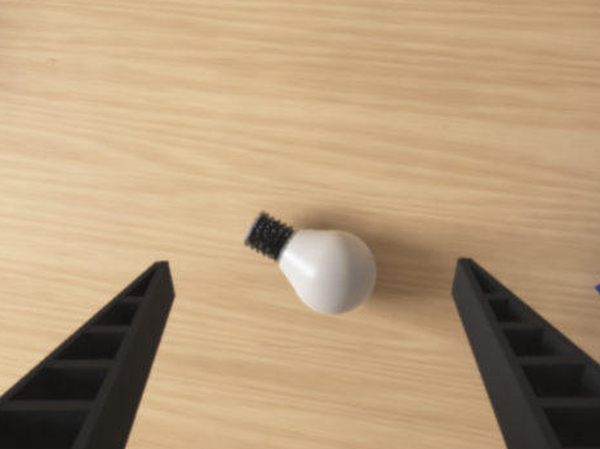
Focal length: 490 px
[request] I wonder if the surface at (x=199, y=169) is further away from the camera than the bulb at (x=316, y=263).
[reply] yes
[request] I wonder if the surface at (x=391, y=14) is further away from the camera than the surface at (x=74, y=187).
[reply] no
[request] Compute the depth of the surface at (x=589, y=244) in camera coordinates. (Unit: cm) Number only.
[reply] 15.9
